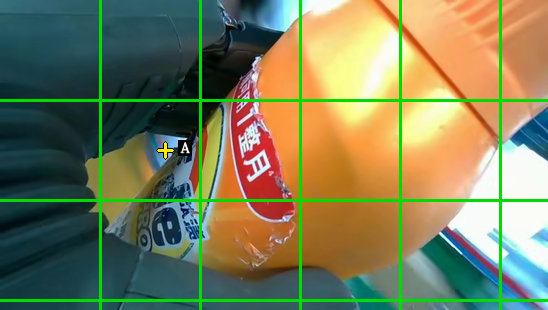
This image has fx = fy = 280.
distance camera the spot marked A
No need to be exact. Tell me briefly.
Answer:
About 0.43 metres from the camera.
